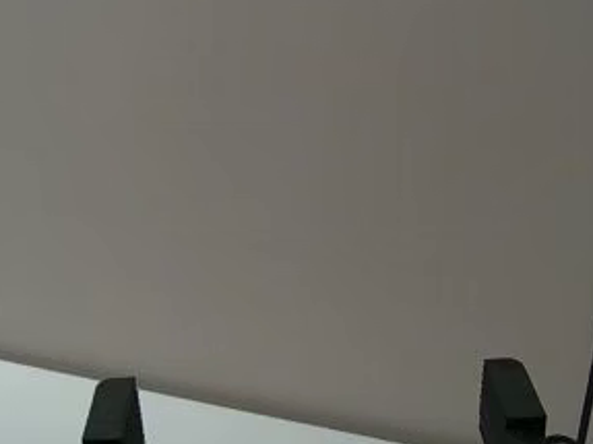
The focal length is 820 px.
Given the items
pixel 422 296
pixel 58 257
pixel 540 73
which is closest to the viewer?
pixel 540 73

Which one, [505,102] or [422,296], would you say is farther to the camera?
[422,296]

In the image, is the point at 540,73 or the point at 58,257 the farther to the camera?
the point at 58,257

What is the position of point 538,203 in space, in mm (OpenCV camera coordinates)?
(118, -9, 399)

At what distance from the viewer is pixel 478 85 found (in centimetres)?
38.1

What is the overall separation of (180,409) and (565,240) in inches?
9.67

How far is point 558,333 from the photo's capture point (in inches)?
16.92

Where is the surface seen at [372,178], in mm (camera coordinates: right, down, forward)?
(39, -23, 421)

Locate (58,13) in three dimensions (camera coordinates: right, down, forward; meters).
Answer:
(-0.128, -0.113, 0.432)

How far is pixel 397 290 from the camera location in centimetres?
44.8

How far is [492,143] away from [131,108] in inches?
7.67

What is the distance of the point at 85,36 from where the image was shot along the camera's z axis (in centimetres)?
43.3

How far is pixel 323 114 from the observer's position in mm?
412

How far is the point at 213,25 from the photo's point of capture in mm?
407

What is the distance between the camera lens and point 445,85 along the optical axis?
1.265 ft

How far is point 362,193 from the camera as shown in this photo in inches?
16.79

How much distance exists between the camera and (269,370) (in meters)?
0.499

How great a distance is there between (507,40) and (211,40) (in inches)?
5.76

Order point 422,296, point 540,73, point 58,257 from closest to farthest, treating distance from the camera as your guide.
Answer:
point 540,73 < point 422,296 < point 58,257

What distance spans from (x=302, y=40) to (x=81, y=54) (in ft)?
0.418

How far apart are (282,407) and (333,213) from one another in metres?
0.142

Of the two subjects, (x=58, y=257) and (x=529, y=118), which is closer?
(x=529, y=118)

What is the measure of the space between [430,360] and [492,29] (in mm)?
191
